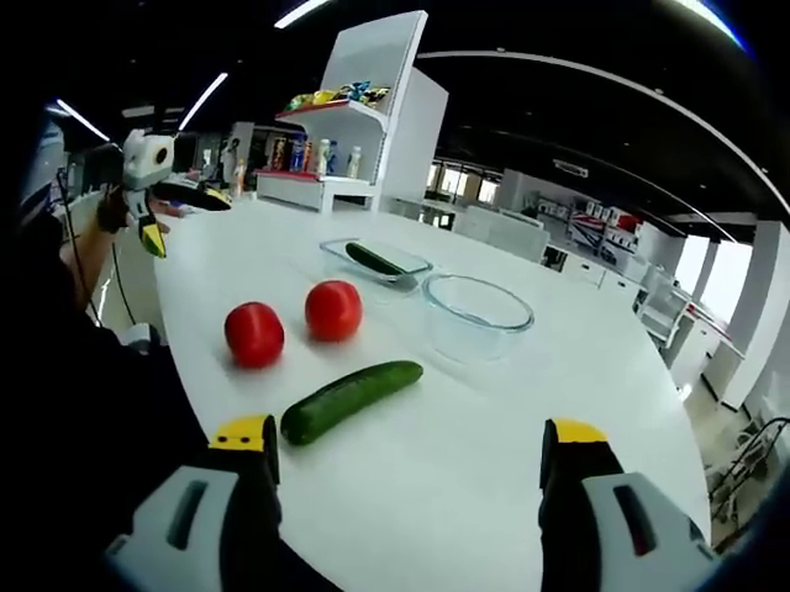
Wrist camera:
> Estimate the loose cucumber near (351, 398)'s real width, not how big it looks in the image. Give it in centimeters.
3.2 cm
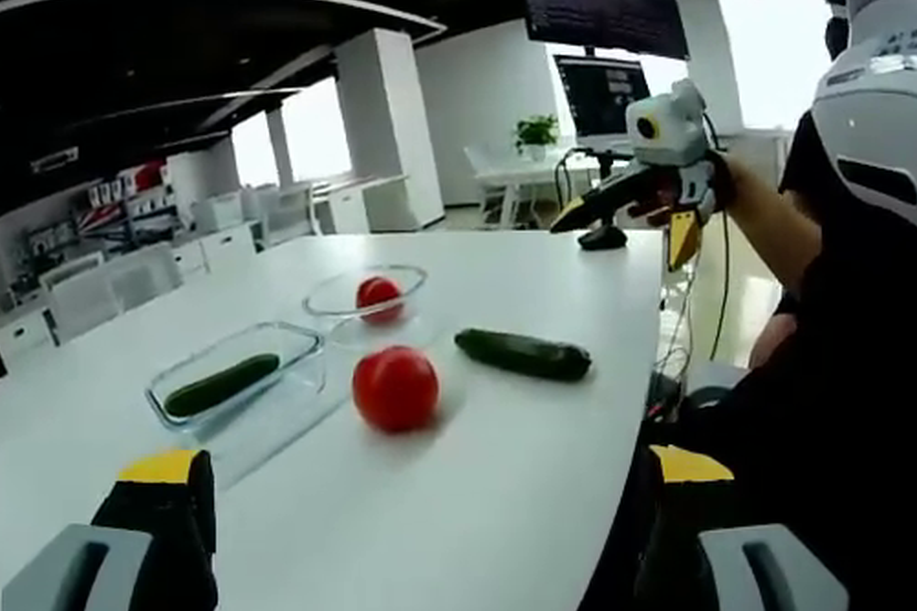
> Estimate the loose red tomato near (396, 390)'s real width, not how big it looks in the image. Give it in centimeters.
7.1 cm
